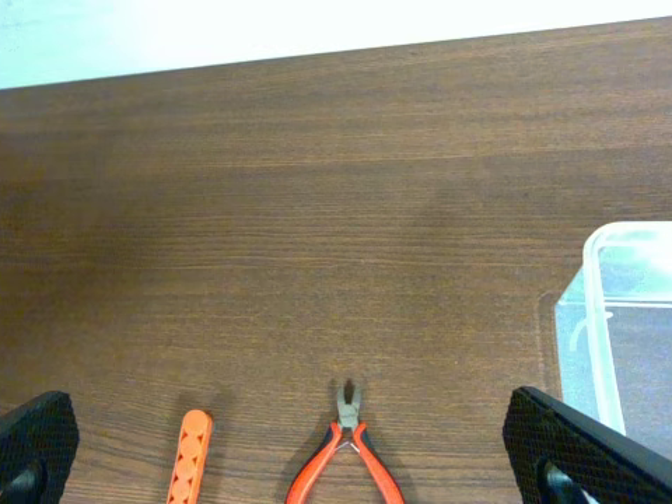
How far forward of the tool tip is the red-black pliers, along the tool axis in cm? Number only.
16.0

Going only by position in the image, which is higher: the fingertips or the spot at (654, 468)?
The fingertips

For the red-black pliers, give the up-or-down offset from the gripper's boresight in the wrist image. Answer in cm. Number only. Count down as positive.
17.4

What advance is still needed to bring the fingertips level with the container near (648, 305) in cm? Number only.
19.7

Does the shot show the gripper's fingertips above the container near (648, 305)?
Nope

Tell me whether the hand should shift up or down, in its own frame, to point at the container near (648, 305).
down

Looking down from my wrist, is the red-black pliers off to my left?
Nope

